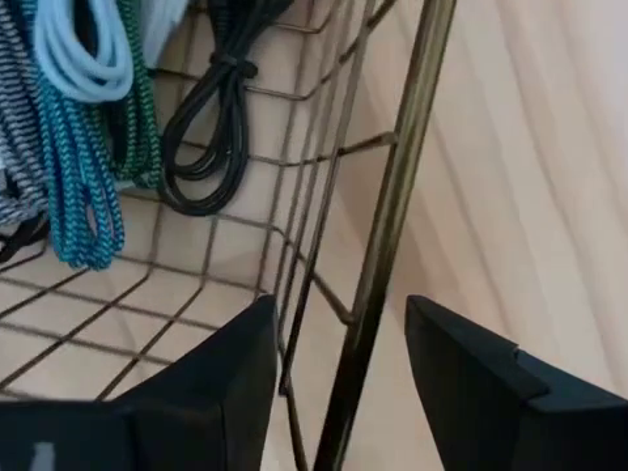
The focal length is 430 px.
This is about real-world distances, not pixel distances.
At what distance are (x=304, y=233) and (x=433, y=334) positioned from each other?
4.24 inches

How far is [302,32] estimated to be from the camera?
18.5 cm

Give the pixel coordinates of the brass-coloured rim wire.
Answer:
(395,185)

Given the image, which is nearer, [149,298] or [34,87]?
[34,87]

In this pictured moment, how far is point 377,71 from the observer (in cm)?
18.5

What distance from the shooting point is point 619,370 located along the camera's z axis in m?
0.194

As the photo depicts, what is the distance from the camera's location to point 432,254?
0.627 feet

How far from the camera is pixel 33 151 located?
14.8cm

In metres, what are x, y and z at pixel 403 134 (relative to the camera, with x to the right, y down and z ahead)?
(0.018, -0.020, 0.085)

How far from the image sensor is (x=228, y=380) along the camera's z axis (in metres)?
0.063

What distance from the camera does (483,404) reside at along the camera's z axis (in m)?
0.072

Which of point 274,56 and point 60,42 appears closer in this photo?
point 60,42

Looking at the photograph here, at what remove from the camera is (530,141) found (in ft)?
0.608

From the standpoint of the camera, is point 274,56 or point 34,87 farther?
point 274,56

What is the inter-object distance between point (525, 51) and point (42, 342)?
25.6cm

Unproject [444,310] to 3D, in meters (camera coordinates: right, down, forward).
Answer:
(0.029, 0.017, 0.096)

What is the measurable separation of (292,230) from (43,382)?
142 mm

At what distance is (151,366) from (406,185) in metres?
0.164
